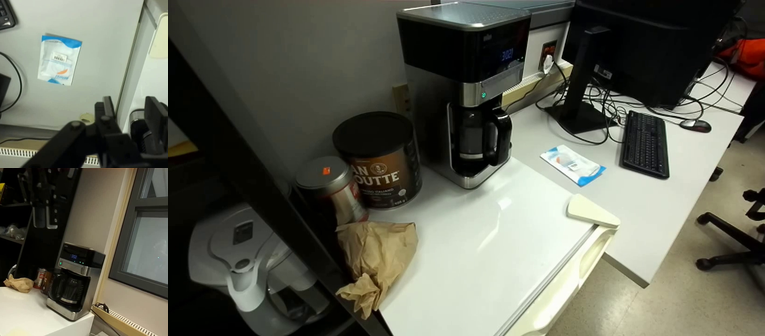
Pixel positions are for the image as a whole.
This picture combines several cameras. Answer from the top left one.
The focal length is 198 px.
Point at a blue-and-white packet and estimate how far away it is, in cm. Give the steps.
Location: (59, 62)
Edge pixels: (39, 56), (76, 63)
Size in pixels = sqrt((76 - 39)^2 + (63 - 56)^2) = 38 px
True size ≈ 14.1 cm
Depth = focal length * true size / size in pixels = 198 * 14.1 / 38 = 73.5 cm
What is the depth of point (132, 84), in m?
0.669
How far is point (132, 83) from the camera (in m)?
0.671
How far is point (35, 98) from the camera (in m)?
0.871
